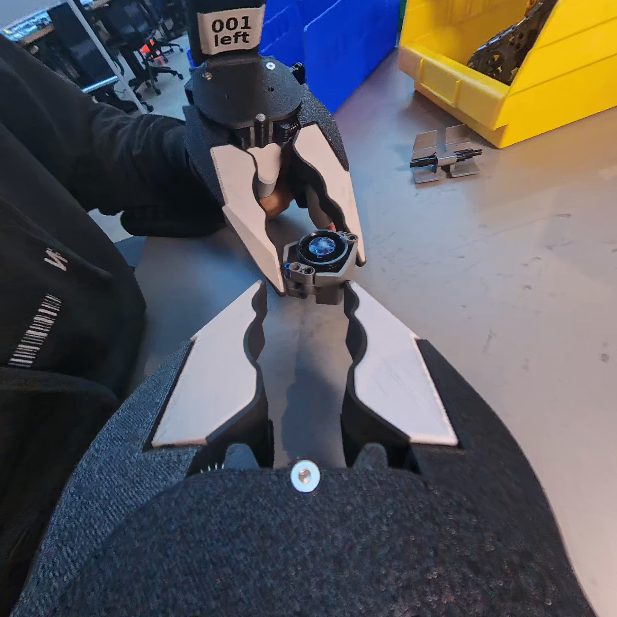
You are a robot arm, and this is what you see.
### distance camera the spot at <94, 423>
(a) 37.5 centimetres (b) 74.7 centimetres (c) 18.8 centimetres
c

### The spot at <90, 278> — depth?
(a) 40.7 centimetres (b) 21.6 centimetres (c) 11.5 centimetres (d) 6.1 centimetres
b

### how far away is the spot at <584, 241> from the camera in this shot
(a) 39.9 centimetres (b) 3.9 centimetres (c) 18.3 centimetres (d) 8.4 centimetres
c

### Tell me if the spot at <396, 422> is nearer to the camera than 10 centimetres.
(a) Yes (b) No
a

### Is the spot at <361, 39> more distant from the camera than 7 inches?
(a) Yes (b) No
a

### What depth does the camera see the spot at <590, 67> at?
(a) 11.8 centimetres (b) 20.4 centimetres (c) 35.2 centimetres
b

